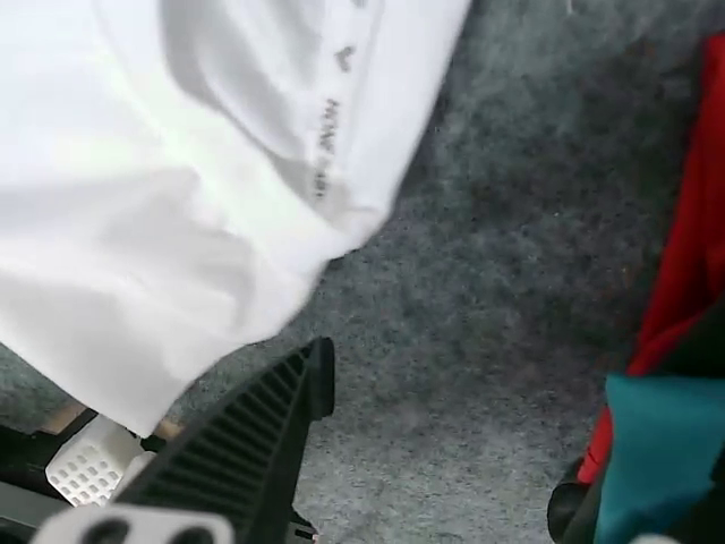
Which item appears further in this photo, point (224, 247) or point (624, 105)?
point (224, 247)

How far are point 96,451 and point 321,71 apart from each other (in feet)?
0.637

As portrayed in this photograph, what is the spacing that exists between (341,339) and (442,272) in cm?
4.7

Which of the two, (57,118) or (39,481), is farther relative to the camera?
(39,481)

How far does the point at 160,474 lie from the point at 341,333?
0.322 feet

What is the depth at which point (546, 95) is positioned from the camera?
0.120 metres

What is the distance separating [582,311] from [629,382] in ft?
0.118

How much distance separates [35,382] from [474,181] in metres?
0.212

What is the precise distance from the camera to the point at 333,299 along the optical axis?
6.65 inches

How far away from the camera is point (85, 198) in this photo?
148mm

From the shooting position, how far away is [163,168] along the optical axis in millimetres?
140

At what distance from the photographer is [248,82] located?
0.395ft

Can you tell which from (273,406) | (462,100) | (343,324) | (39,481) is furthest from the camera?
(39,481)

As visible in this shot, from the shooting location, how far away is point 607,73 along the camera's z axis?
0.376ft

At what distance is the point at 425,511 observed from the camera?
0.776 feet

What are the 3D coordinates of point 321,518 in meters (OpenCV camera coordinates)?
(-0.026, 0.123, 0.256)

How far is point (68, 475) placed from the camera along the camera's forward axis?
0.237 m

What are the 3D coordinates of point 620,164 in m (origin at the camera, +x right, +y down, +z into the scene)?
(0.061, -0.027, 0.126)

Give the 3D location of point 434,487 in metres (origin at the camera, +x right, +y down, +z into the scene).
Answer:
(0.026, 0.094, 0.224)

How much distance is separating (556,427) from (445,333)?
5.9 centimetres

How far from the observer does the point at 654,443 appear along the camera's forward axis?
121 mm

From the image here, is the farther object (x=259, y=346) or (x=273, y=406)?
(x=259, y=346)

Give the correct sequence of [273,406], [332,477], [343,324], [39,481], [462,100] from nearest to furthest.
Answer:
[273,406] < [462,100] < [343,324] < [332,477] < [39,481]
